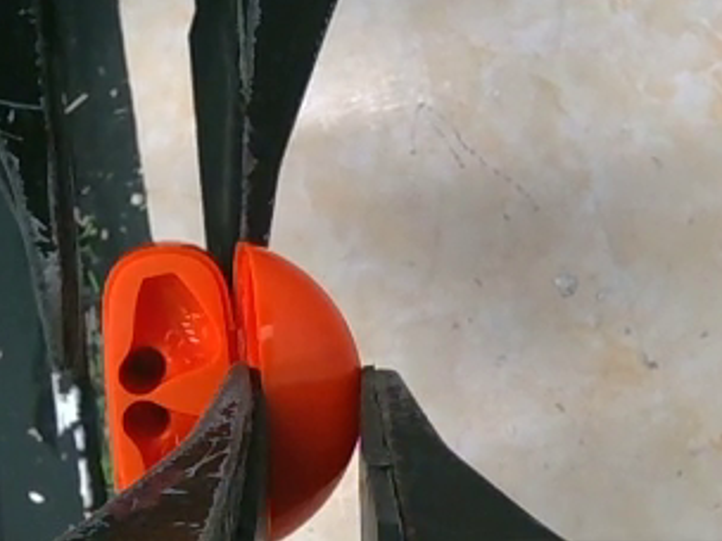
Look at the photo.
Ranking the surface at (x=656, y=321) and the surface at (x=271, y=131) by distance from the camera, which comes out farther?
Between the surface at (x=656, y=321) and the surface at (x=271, y=131), the object deeper in the scene is the surface at (x=656, y=321).
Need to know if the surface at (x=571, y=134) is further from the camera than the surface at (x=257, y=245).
Yes
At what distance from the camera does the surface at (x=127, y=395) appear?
The z-distance from the camera to the surface at (x=127, y=395) is 0.146 m.
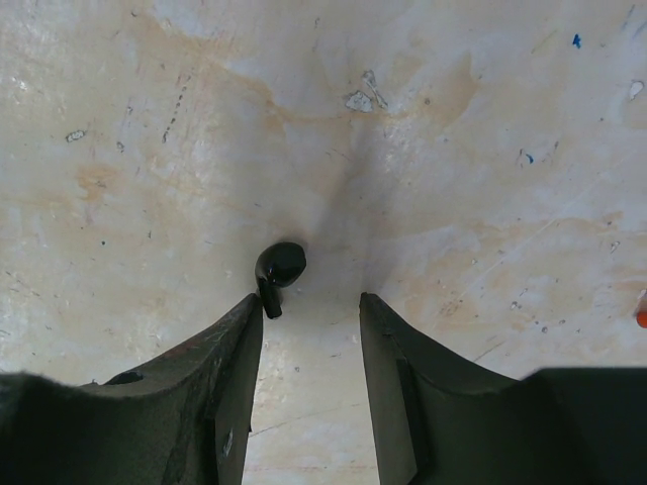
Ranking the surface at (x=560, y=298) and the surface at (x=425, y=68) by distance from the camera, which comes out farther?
Between the surface at (x=560, y=298) and the surface at (x=425, y=68), the object deeper in the scene is the surface at (x=560, y=298).
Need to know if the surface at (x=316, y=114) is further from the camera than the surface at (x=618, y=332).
No
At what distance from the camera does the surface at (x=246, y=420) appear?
The z-distance from the camera to the surface at (x=246, y=420) is 0.113 m.
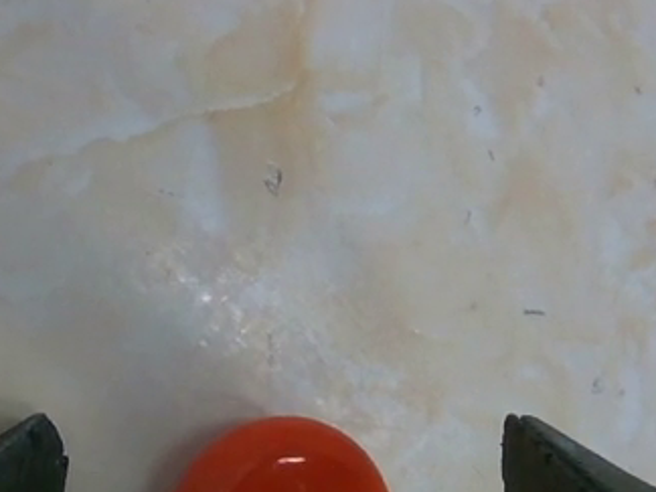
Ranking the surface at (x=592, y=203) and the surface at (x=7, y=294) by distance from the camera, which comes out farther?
Between the surface at (x=592, y=203) and the surface at (x=7, y=294), the object deeper in the scene is the surface at (x=592, y=203).
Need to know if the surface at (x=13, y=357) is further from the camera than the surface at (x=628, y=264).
No
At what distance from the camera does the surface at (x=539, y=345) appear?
The z-distance from the camera to the surface at (x=539, y=345) is 0.214 m.
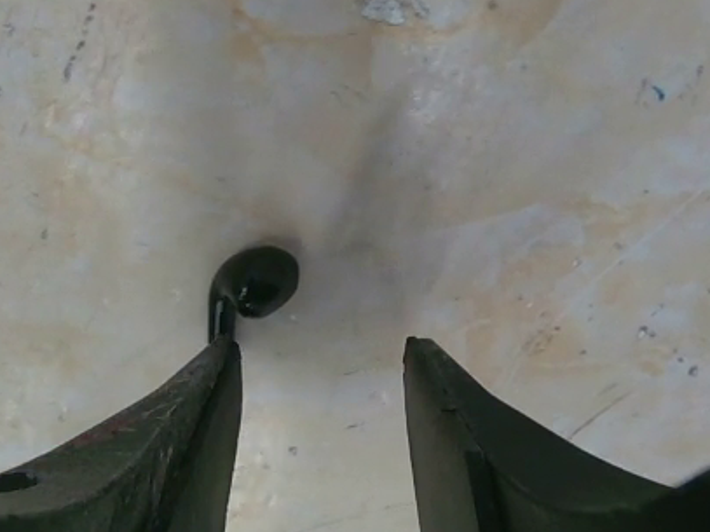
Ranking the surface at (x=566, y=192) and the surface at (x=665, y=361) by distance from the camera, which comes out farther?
Between the surface at (x=566, y=192) and the surface at (x=665, y=361), the object deeper in the scene is the surface at (x=665, y=361).
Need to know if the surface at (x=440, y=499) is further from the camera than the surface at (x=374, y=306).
No
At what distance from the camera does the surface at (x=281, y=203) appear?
The z-distance from the camera to the surface at (x=281, y=203) is 0.142 m.
